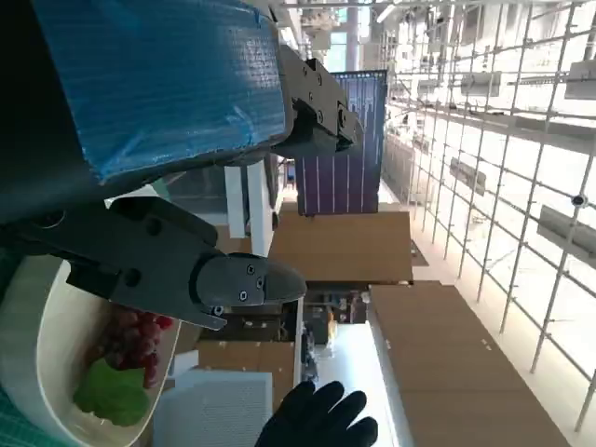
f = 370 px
How far does the point at column 281, row 348 lie from the point of view of this shot?
Options: 45 centimeters | 84 centimeters | 155 centimeters | 287 centimeters
287 centimeters
How far does the point at column 333, row 180 lie from the point of view of this shot?
Options: 158 centimeters | 82 centimeters
158 centimeters
How far does the point at column 266, row 386 lie from the point of view of this shot?
Options: 59 centimeters | 221 centimeters | 31 centimeters | 115 centimeters
115 centimeters
How far does the point at column 316, row 431 lie from the point of view of this shot?
Options: 4 centimeters | 35 centimeters | 17 centimeters | 8 centimeters
35 centimeters
